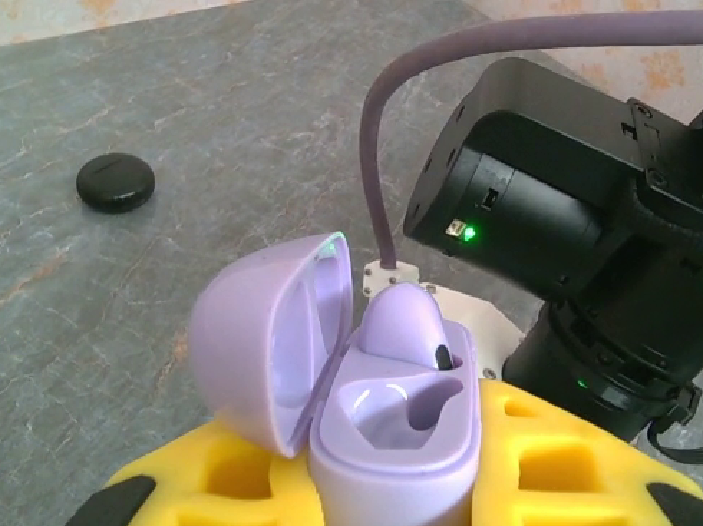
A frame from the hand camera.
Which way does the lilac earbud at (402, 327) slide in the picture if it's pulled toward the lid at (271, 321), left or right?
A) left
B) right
A
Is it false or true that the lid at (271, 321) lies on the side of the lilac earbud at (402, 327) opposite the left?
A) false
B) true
A
